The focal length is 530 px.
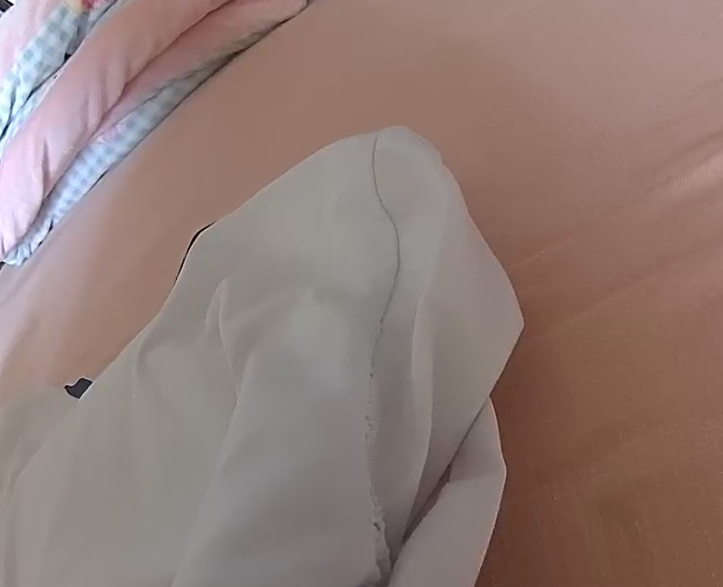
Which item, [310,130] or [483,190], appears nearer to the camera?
[483,190]

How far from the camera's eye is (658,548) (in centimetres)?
8.7

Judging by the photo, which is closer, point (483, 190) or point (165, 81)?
point (483, 190)

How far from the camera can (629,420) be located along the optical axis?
0.108 metres

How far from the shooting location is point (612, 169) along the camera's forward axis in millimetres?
161

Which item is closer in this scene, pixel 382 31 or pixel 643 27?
pixel 643 27

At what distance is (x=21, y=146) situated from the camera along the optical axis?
71.5cm

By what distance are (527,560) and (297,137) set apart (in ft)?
1.022

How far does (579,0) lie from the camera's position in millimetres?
254

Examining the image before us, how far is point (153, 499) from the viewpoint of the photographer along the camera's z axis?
6.42 inches

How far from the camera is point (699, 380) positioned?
103mm

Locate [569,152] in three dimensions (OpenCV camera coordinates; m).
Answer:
(0.074, -0.055, 0.179)

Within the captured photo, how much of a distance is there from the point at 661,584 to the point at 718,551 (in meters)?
0.014

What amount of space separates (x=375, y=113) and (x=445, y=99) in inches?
2.06

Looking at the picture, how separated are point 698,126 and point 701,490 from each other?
12.5 centimetres

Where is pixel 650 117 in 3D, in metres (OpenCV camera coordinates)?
(0.103, -0.070, 0.166)

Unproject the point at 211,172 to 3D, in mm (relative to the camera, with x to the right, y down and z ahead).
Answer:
(-123, -107, 431)

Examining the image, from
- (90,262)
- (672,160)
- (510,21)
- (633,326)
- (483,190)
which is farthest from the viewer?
(90,262)

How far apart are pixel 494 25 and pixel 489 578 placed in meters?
0.302

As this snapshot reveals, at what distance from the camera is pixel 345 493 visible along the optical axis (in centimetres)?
8.2

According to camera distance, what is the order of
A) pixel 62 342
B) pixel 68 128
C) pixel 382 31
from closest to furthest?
pixel 382 31
pixel 62 342
pixel 68 128

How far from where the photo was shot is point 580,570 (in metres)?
0.093

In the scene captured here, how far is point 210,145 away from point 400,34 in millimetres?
213
